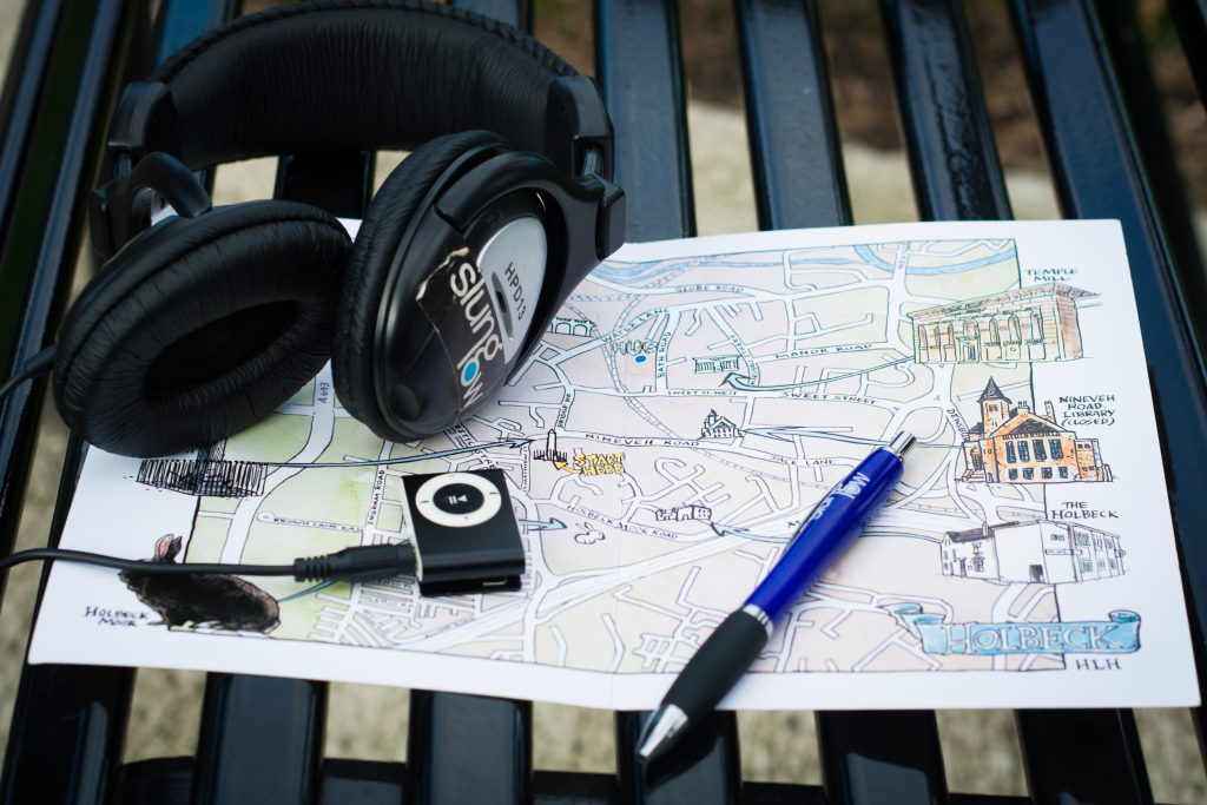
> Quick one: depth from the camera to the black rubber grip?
Estimated at 0.506 meters.
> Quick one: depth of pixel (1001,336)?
Estimated at 0.597 meters.
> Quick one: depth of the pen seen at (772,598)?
Estimated at 0.520 meters.
